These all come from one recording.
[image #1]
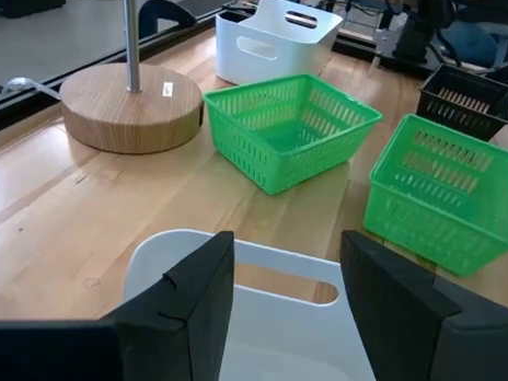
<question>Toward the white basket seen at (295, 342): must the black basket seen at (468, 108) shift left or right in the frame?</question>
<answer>left</answer>
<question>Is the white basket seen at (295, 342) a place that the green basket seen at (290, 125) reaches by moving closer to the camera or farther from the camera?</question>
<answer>closer</answer>
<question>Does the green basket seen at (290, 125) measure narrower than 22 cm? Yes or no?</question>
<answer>yes</answer>
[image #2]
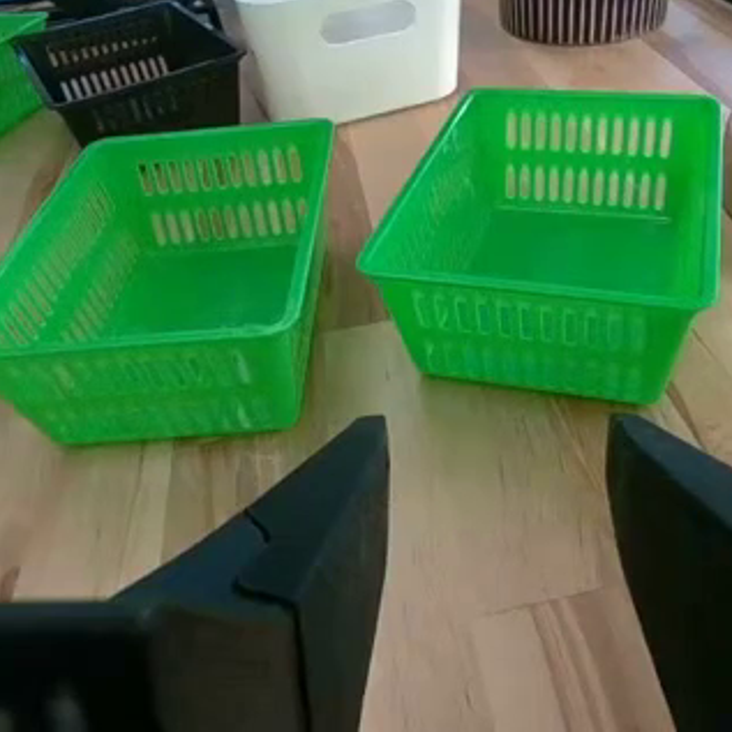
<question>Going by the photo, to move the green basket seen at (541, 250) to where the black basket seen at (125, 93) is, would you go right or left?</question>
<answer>left</answer>
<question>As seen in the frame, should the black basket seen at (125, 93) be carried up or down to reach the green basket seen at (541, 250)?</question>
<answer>down</answer>
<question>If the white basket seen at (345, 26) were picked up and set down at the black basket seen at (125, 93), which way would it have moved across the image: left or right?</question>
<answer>left</answer>
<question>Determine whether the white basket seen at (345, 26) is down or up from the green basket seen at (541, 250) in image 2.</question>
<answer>up</answer>
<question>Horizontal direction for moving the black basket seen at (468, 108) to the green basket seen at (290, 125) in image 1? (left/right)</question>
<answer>left</answer>
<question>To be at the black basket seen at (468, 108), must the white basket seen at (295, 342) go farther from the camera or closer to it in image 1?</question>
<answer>farther</answer>
